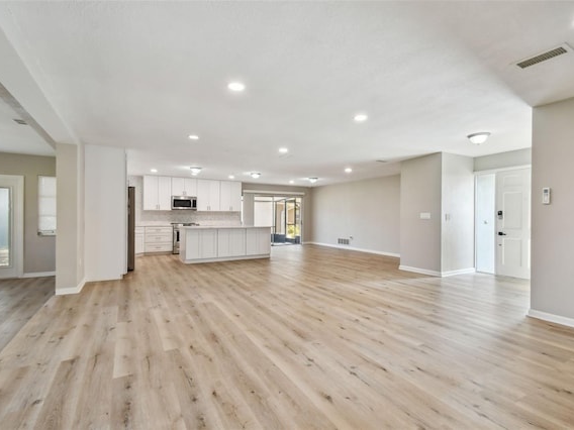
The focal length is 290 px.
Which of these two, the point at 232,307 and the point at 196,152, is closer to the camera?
the point at 232,307

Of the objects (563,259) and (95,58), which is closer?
(95,58)

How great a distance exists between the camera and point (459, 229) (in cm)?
603

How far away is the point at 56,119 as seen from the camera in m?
3.66

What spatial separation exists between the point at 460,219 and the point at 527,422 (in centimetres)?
503

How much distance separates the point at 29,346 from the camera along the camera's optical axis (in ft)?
9.21

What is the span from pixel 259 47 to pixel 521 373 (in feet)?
10.7

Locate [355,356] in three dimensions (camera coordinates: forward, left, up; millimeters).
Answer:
(2519, -598, -1239)

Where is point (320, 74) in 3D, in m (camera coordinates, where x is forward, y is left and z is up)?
(2.68, -0.32, 1.30)

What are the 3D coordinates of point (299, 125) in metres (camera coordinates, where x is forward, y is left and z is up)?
(4.23, -0.19, 1.30)

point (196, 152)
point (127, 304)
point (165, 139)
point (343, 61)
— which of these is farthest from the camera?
point (196, 152)

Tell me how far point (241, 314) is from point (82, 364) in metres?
1.62

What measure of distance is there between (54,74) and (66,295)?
3.34 m

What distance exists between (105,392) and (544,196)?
4.73 m

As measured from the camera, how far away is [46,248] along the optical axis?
639cm

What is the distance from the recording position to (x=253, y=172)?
856 centimetres

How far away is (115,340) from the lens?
2.89 meters

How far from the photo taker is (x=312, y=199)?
12.8 meters

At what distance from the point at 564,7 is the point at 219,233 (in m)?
7.15

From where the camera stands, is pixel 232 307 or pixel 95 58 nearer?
pixel 95 58

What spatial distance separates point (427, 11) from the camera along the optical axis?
1.86 m

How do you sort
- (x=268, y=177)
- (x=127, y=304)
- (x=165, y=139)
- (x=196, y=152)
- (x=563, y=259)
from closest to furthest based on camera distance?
(x=563, y=259), (x=127, y=304), (x=165, y=139), (x=196, y=152), (x=268, y=177)

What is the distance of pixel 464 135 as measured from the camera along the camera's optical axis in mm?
4614
